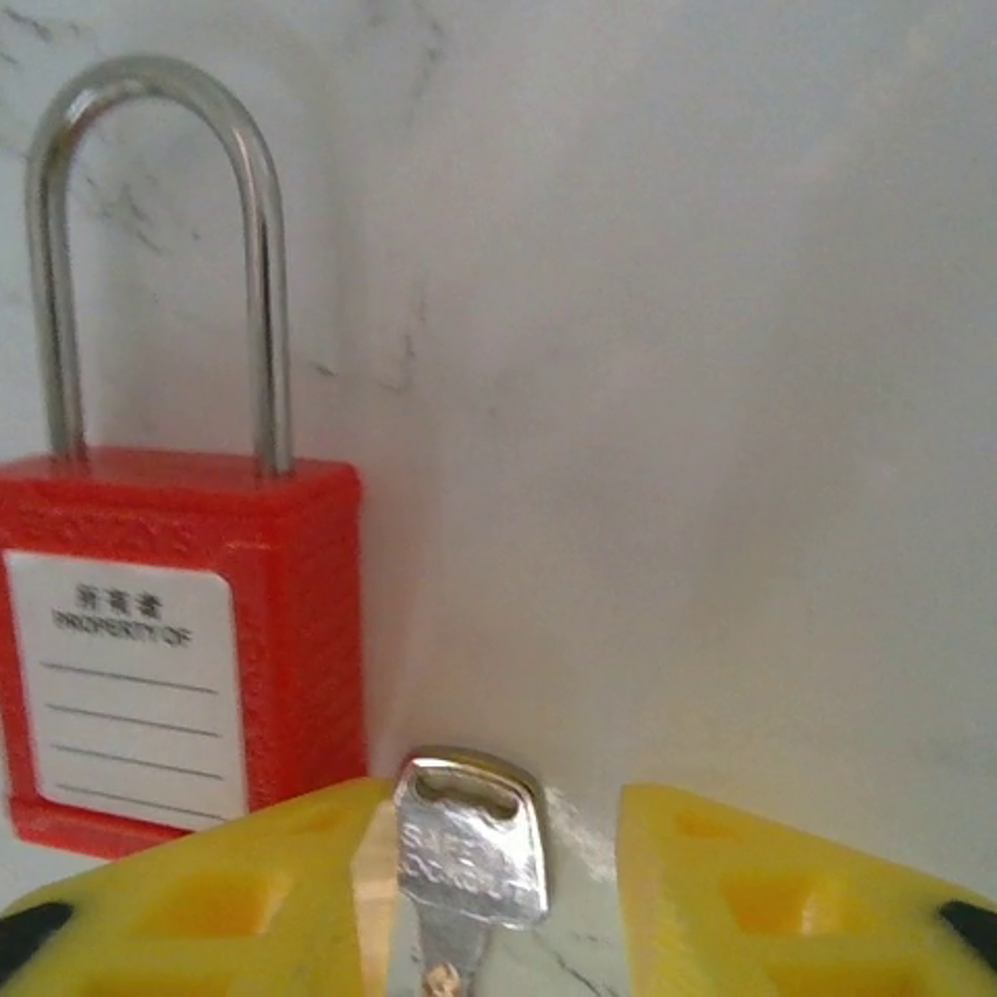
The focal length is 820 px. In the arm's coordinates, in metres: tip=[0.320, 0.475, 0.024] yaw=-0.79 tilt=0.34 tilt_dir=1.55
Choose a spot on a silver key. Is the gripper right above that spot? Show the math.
Silver key: at (472, 842)
Going straight down, the gripper lands at: (520, 792)
Gap right in the picture: about -0.006 m
Gap up in the picture: about -0.009 m
Picture right, in the arm's axes = (cos(yaw), sin(yaw)) = (cos(-0.79), sin(-0.79)) = (0.704, -0.710)
Picture up, in the arm's axes = (-sin(yaw), cos(yaw)) = (0.710, 0.704)
Move = gap right * picture right + gap up * picture up = -0.006 * (0.704, -0.710) + (-0.009) * (0.710, 0.704) = (-0.011, -0.002) m
Target = tip + move = (0.320, 0.475) + (-0.011, -0.002) = (0.309, 0.473) m
Length of the move = sqrt((-0.011)^2 + (-0.002)^2) = 0.011 m
Lined up (within 0.02 m)? 0.011 < 0.02, so yes
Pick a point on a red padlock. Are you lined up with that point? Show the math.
Red padlock: at (163, 642)
Going straight down, the gripper lands at: (520, 792)
Gap right in the picture: about -0.033 m
Gap up in the picture: about 0.022 m
Picture right, in the arm's axes = (cos(yaw), sin(yaw)) = (cos(-0.79), sin(-0.79)) = (0.704, -0.710)
Picture up, in the arm's axes = (-sin(yaw), cos(yaw)) = (0.710, 0.704)
Move = gap right * picture right + gap up * picture up = -0.033 * (0.704, -0.710) + 0.022 * (0.710, 0.704) = (-0.008, 0.039) m
Target = tip + move = (0.320, 0.475) + (-0.008, 0.039) = (0.312, 0.514) m
Length of the move = sqrt((-0.008)^2 + 0.039^2) = 0.040 m
Lined up (within 0.02 m)? 0.040 >= 0.02, so no
